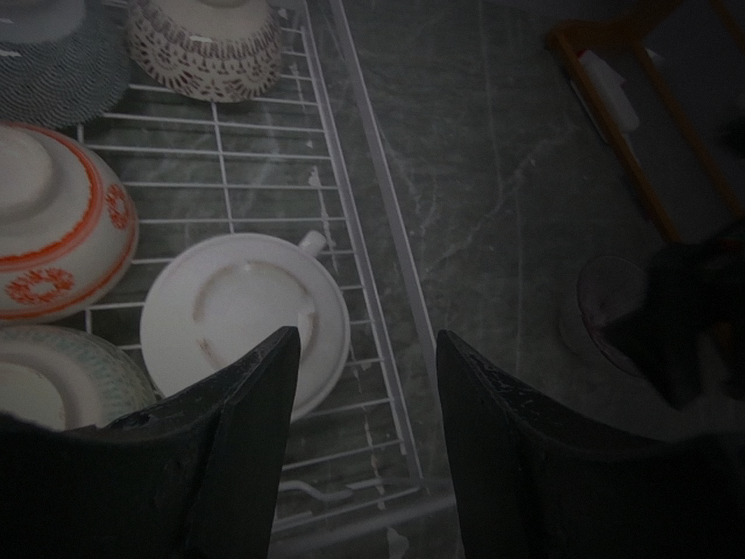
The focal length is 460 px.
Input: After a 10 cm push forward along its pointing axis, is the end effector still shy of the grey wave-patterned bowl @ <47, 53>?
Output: yes
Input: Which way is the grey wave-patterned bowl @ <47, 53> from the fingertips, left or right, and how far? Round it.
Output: left 18 cm
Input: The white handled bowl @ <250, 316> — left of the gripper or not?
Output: yes
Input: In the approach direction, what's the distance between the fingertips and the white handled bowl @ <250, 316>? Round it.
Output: 5 cm
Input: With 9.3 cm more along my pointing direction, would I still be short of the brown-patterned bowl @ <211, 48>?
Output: yes
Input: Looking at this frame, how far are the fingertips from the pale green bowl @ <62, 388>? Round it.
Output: 14 cm
